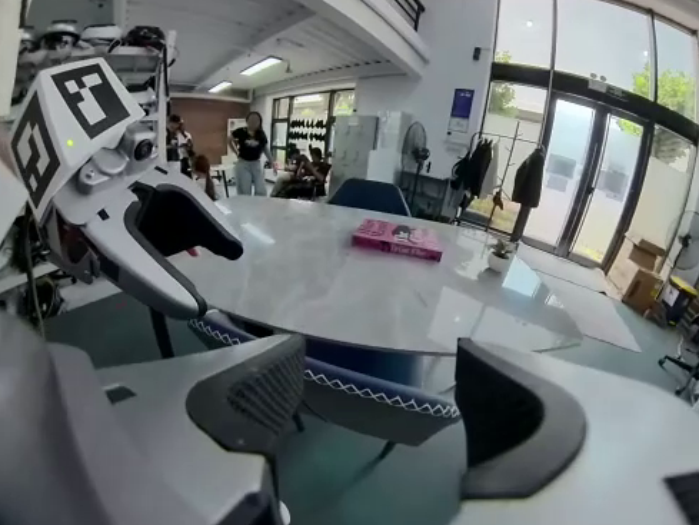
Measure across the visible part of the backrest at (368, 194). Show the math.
Real size ≈ 34.8 cm
Edges: (338, 189), (404, 201)
Apparent size = √((404 − 338)² + (201 − 189)²) = 67 px
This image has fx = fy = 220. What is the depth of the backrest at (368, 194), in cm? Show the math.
Depth = focal length × real size / apparent size = 220 × 34.8 / 67 = 114.3 cm
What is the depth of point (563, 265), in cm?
256.2
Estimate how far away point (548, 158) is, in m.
2.681
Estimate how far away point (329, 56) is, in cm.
321.7
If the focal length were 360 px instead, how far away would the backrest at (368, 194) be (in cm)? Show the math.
Depth = focal length × real size / apparent size = 360 × 34.8 / 67 = 187.0 cm
